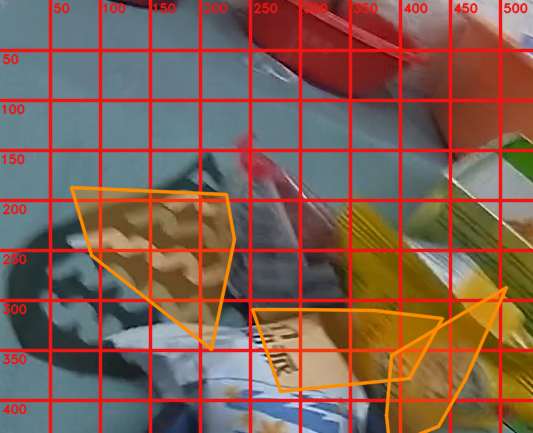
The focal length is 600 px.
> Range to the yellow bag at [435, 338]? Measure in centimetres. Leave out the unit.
16.2
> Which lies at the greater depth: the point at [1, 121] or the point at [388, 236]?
point at [1, 121]
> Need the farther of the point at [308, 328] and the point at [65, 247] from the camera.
point at [65, 247]
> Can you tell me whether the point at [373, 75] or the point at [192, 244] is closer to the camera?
point at [192, 244]
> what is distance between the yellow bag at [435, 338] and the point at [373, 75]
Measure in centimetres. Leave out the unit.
35.8
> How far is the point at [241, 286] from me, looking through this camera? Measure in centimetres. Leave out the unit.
21.7
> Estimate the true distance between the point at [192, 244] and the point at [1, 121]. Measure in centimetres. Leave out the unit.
10.4
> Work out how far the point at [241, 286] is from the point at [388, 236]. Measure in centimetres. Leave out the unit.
6.9
